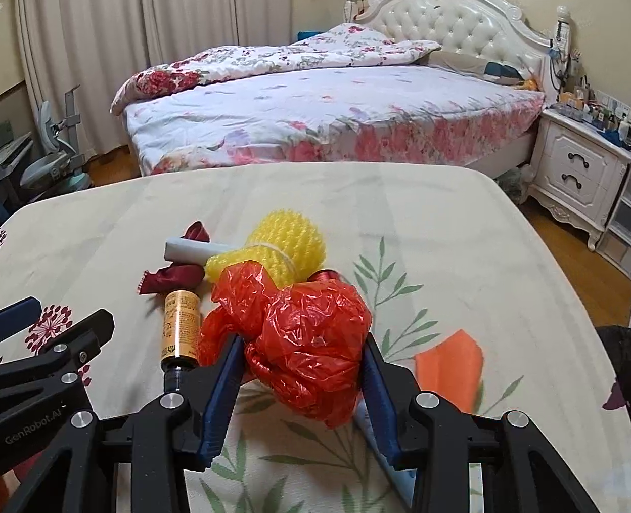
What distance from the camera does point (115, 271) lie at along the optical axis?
0.233m

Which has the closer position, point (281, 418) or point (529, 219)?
point (281, 418)

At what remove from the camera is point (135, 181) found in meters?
0.365

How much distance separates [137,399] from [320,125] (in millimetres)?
534

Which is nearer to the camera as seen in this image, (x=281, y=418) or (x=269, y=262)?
(x=281, y=418)

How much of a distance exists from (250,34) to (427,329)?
3.049m

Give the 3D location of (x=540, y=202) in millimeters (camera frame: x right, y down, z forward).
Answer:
(1208, -295, 1340)

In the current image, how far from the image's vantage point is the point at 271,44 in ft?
8.140

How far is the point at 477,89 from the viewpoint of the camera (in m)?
1.027

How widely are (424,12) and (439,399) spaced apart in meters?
2.467

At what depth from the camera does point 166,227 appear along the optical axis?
278 mm

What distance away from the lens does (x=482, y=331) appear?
17.8cm

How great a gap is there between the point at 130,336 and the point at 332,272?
146mm

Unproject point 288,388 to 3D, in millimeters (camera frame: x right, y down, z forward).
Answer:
(-9, 46, 101)

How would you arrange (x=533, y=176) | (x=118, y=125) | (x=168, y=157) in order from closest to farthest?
(x=168, y=157) < (x=533, y=176) < (x=118, y=125)

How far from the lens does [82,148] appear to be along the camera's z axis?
195.7 cm

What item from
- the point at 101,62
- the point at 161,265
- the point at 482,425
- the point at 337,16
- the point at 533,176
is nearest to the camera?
the point at 482,425

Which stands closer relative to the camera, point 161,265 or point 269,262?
point 269,262

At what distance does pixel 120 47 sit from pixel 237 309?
2793mm

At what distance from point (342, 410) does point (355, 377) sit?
16 millimetres

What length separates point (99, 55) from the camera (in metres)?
1.644

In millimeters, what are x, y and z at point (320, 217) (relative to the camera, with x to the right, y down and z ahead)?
(4, -35, 278)

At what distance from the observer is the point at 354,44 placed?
1821 millimetres
